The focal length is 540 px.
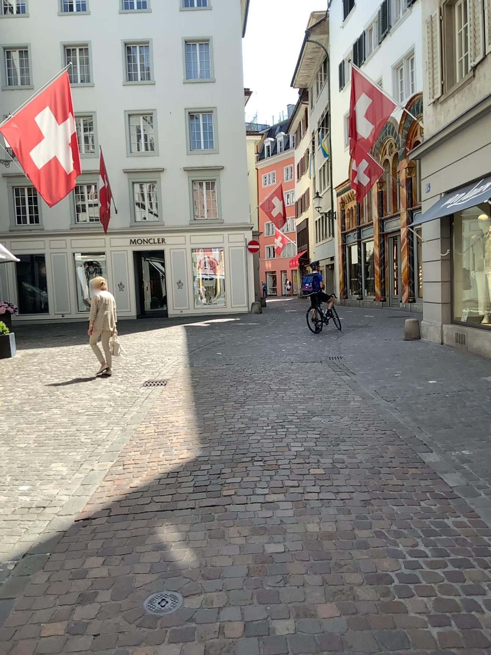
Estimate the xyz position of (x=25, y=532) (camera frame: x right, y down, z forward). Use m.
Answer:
(-1.35, 1.26, 3.32)

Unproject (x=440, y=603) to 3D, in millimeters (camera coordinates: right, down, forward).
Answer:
(871, 1252, 2453)

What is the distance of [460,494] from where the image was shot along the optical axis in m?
3.66

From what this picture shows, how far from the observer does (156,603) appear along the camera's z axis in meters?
2.52

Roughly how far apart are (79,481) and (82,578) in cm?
139

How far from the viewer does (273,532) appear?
3.15 metres

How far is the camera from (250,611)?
2.42 meters

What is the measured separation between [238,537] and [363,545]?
0.70 metres

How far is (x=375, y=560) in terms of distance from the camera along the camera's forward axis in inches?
111

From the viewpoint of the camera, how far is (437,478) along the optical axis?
12.9 ft

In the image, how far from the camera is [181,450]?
4707mm

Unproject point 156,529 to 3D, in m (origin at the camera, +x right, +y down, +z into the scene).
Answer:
(-0.54, 1.22, 3.27)

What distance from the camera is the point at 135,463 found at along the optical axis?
175 inches

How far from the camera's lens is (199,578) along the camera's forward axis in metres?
2.71
